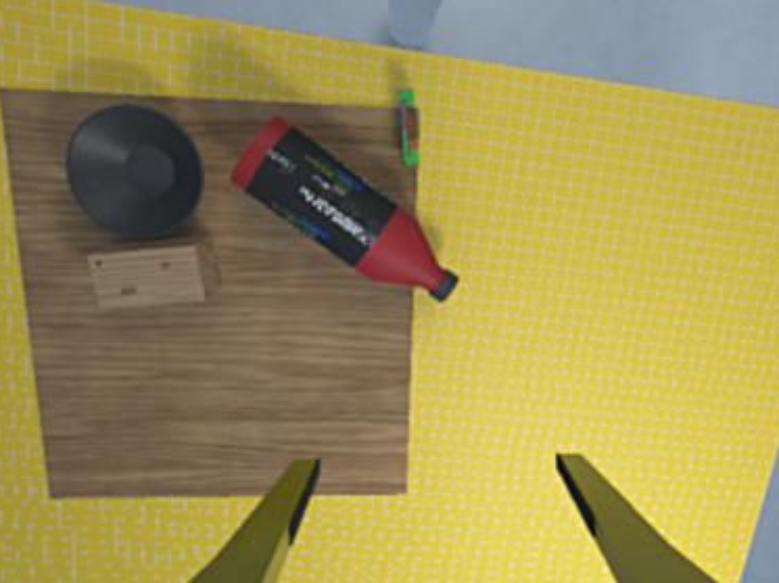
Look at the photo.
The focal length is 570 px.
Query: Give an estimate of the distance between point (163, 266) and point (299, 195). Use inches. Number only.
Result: 5
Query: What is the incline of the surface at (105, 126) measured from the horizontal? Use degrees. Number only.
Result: 41
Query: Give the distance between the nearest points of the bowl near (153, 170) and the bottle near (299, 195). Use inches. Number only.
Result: 1
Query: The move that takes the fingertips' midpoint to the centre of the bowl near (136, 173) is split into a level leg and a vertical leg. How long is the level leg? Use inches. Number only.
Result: 9
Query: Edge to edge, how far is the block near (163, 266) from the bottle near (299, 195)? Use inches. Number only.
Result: 2
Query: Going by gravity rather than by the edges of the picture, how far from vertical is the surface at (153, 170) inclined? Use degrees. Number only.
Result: 90
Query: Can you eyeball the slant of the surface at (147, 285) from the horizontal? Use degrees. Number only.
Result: 1
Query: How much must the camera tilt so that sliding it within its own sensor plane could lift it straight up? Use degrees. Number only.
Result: 75
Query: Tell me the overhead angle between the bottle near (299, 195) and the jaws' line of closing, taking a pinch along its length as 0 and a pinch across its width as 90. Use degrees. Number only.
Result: 38
